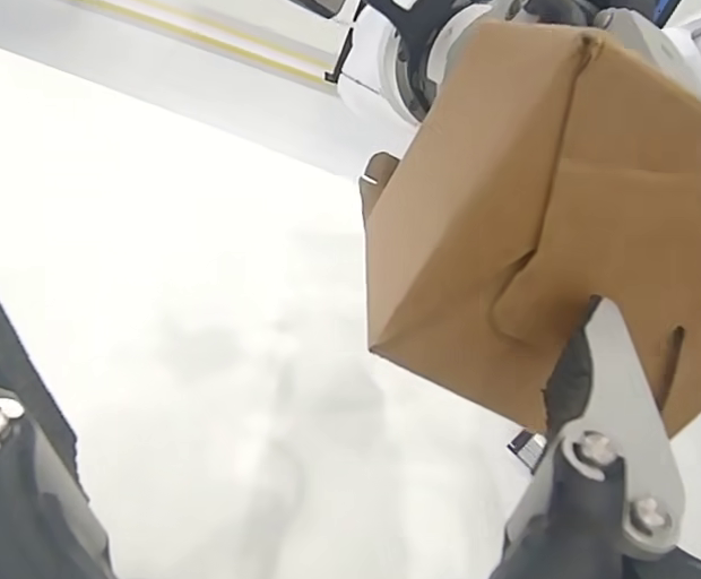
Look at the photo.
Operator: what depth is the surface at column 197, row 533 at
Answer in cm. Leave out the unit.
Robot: 26.5
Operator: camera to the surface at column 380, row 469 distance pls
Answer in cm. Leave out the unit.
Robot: 34.8
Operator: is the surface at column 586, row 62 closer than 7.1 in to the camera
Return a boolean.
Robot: true
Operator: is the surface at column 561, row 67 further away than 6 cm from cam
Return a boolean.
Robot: true
